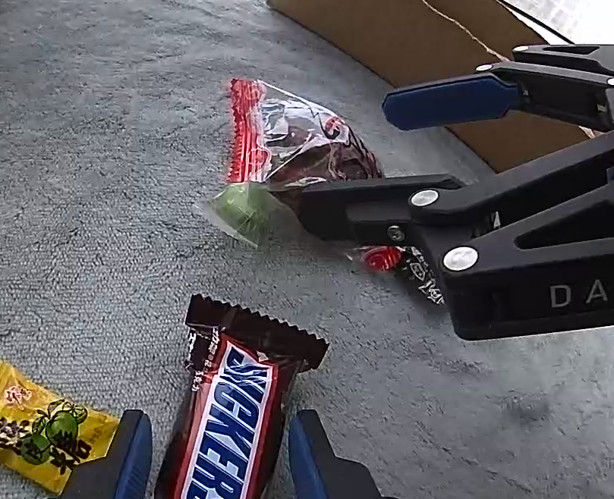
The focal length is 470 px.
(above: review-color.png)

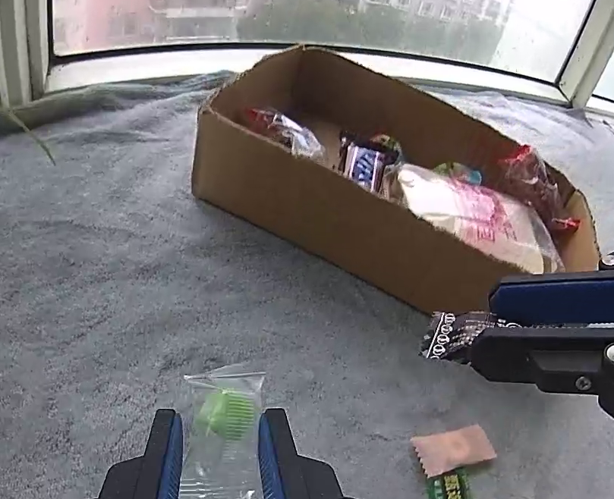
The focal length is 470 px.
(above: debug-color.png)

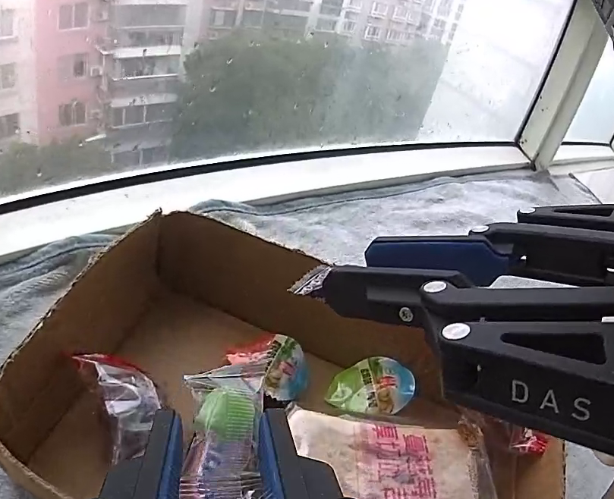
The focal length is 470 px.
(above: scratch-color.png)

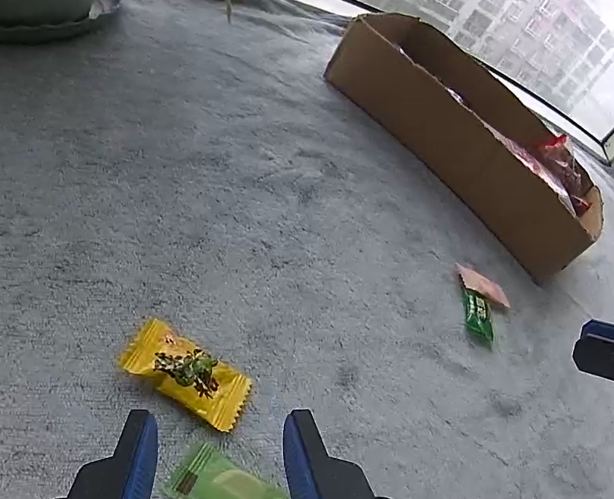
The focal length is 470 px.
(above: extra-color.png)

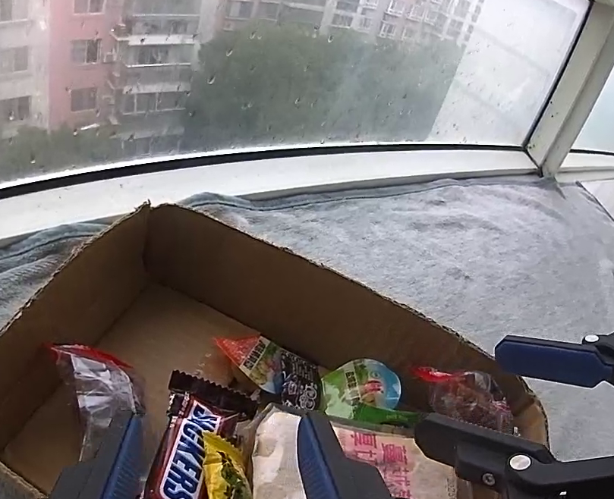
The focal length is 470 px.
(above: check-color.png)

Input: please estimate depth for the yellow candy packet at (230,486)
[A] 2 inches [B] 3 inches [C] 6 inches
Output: C
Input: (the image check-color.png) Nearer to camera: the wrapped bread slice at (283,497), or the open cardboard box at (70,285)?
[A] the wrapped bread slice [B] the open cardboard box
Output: A
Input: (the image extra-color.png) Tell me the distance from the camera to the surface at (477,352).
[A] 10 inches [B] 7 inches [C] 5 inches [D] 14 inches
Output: A
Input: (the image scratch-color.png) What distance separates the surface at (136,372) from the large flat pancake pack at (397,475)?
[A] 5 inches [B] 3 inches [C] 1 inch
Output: A
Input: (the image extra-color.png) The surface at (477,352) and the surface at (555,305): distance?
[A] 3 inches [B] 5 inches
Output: B
